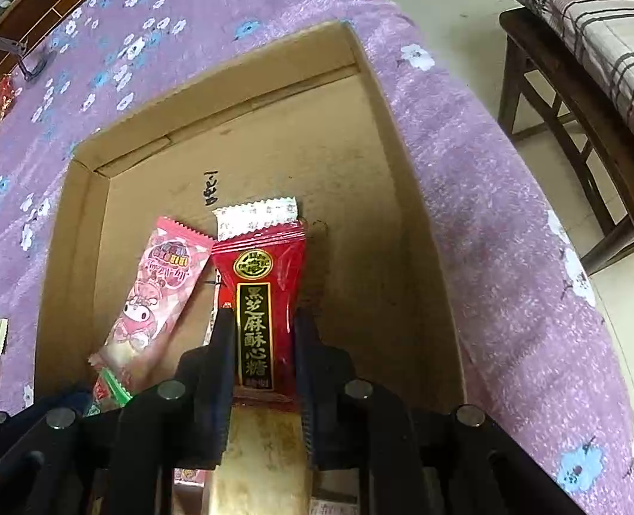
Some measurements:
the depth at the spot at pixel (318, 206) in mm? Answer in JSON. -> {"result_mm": 168}
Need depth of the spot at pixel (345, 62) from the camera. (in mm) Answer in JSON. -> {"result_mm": 174}
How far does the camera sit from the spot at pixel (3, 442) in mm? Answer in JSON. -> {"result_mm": 100}
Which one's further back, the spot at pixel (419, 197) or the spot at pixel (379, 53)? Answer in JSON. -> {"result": "spot at pixel (379, 53)"}
